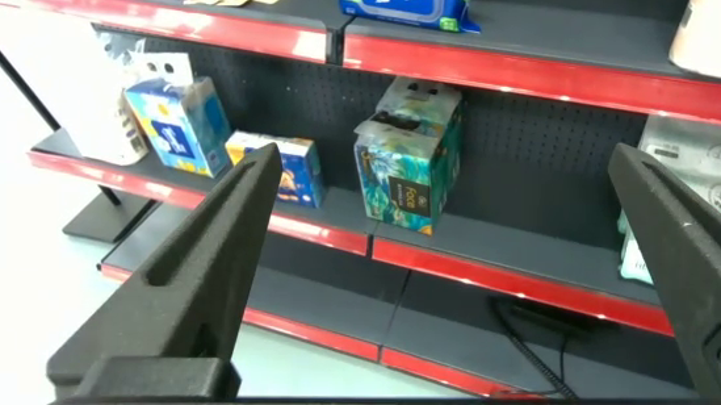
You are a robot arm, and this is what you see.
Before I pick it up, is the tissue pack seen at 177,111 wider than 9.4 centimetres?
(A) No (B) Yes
B
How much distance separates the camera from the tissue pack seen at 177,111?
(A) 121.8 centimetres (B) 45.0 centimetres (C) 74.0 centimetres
C
